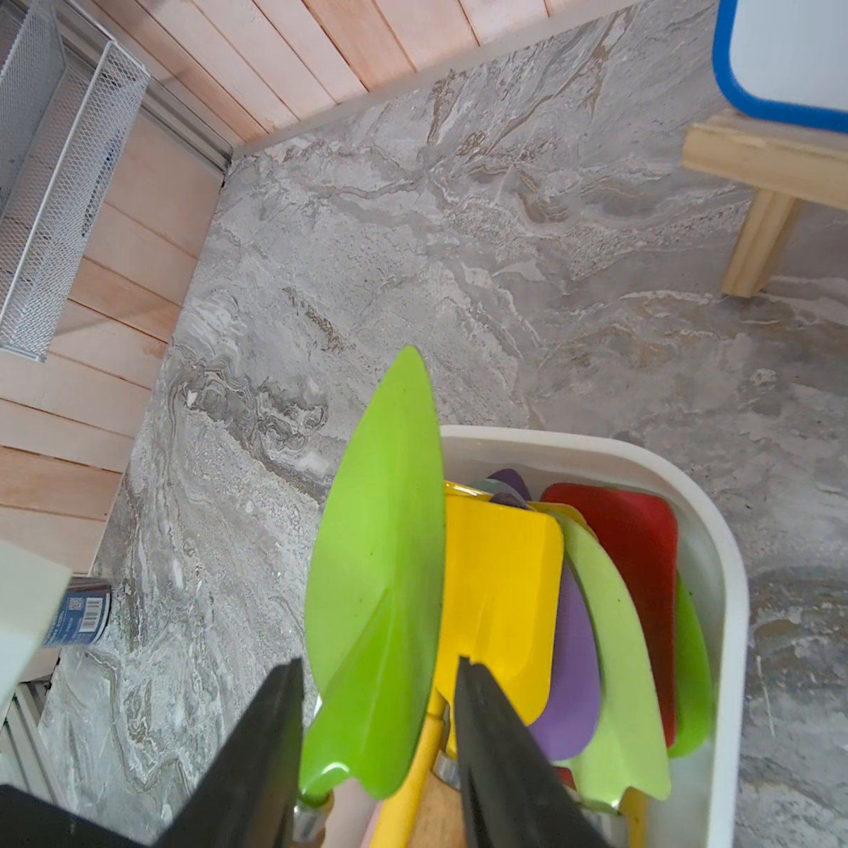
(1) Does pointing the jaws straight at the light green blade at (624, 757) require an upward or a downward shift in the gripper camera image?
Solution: down
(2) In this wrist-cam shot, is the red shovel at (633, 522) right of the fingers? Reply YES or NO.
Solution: YES
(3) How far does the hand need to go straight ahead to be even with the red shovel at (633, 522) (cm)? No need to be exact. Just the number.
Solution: 10
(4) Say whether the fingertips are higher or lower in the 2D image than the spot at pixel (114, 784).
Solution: higher
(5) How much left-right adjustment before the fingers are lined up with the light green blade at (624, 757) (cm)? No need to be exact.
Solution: right by 9
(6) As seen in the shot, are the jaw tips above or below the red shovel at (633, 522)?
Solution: below
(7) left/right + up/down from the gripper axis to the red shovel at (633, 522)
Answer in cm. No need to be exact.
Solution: right by 11, down by 4
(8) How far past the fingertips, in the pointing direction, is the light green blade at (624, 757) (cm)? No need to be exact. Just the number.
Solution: 4
